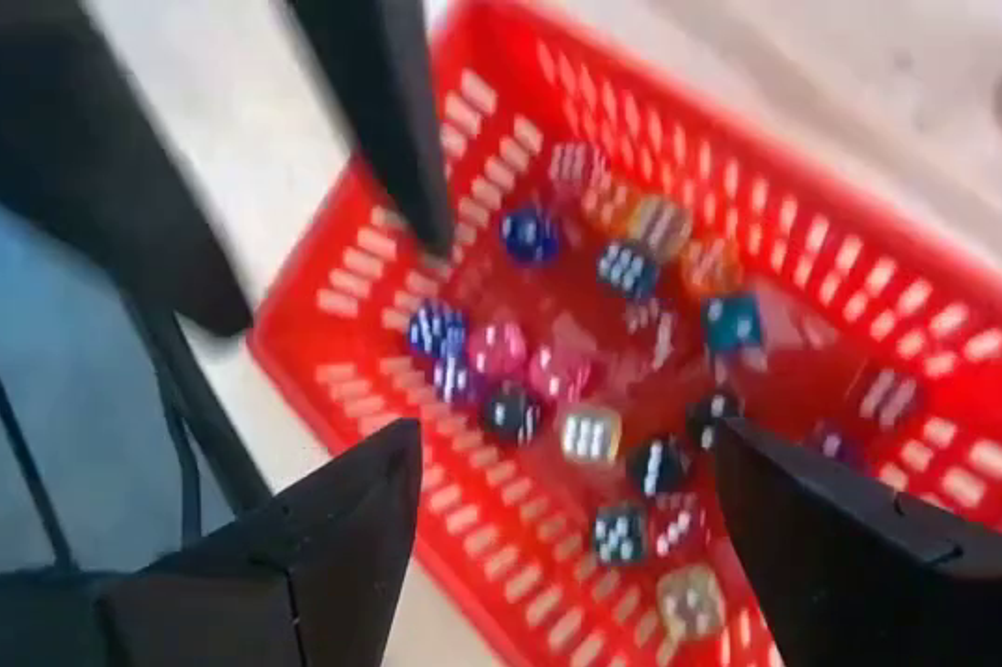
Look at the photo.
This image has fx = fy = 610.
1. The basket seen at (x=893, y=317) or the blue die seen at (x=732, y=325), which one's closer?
the basket
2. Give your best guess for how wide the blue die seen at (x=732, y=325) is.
1.3 centimeters
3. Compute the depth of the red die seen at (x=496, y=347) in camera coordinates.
18.4 centimeters
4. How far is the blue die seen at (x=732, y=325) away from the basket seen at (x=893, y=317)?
3.7 centimeters
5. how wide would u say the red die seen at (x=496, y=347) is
1.8 centimeters
